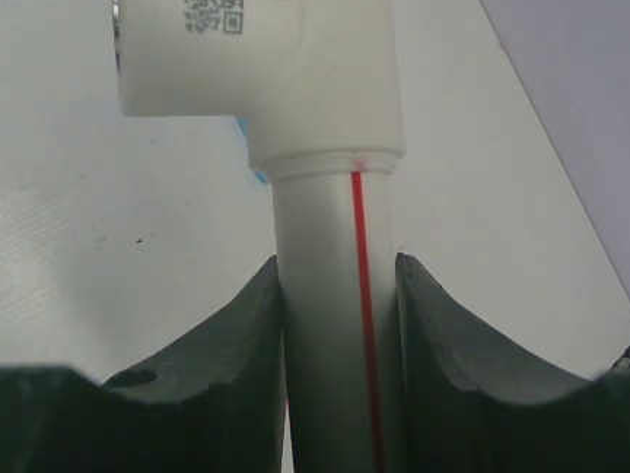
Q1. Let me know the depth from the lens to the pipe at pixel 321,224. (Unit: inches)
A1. 4.2 inches

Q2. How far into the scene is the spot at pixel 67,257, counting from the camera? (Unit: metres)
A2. 0.452 metres

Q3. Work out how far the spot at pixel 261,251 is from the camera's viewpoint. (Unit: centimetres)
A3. 51.2 centimetres

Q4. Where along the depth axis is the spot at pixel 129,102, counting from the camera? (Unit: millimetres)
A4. 100 millimetres

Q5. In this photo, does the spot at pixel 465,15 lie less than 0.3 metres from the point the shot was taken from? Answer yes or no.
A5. no

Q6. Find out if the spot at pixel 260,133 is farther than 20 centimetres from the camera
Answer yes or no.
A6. no

